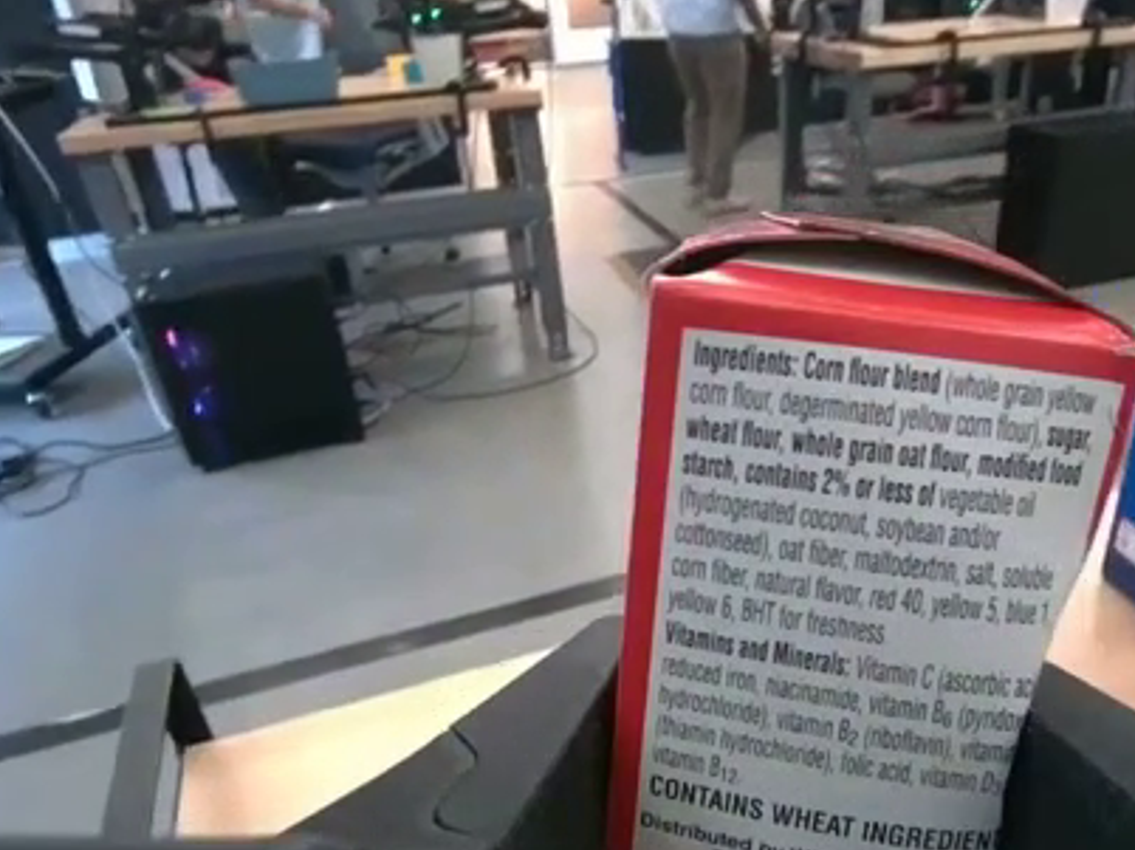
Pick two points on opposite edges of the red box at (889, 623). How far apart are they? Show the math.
Physical size ≈ 3.7 cm
Opposite edges: (627, 604), (1053, 635)
Apparent size = sqrt((1053 - 627)^2 + (635 - 604)^2) = 427 px
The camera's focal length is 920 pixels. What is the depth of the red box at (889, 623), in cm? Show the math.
Depth = focal length * physical size / apparent size = 920 * 3.7 / 427 = 8.0 cm
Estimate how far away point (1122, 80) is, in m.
3.462
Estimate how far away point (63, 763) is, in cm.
164.8
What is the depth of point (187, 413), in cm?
244.8
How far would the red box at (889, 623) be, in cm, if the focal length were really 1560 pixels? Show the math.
Depth = focal length * physical size / apparent size = 1560 * 3.7 / 427 = 13.5 cm
